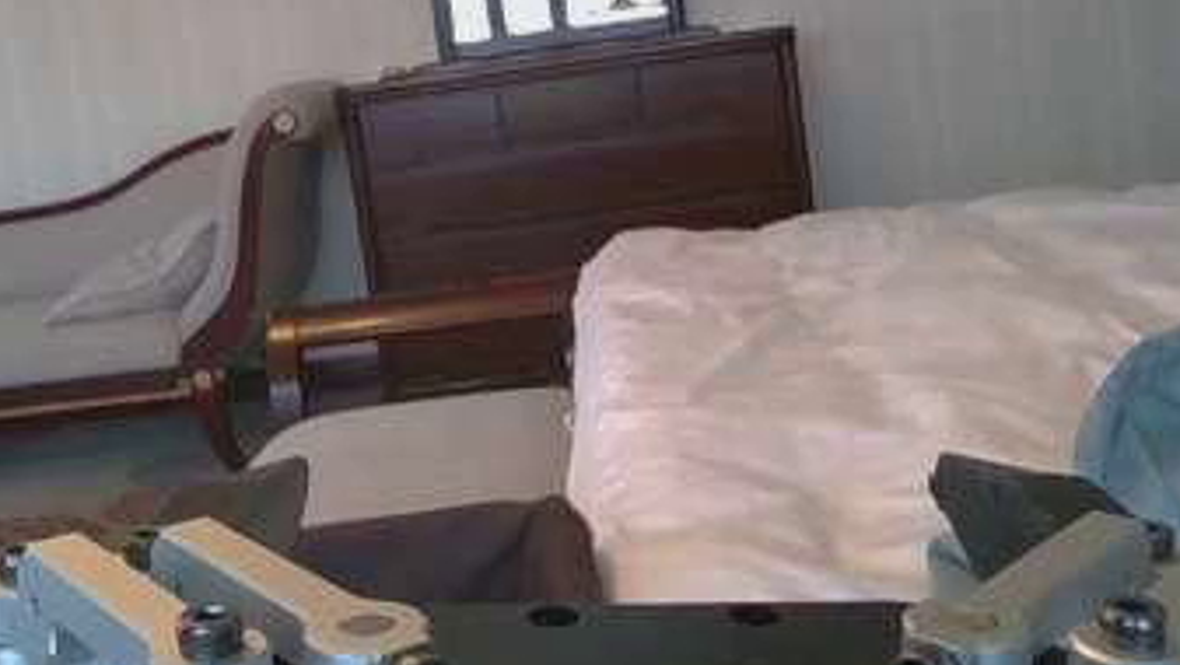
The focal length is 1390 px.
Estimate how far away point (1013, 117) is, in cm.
397.8
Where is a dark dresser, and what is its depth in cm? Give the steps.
Location: (495, 166)
Endpoints: (353, 191), (799, 119)
Size in the image = sqrt((799 - 353)**2 + (191 - 119)**2) = 452 px
Actual size ~ 113.9 cm
Distance = focal length * actual size / size in the image = 1390 * 113.9 / 452 = 350.3 cm
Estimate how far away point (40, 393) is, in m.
3.29
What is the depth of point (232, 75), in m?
3.96
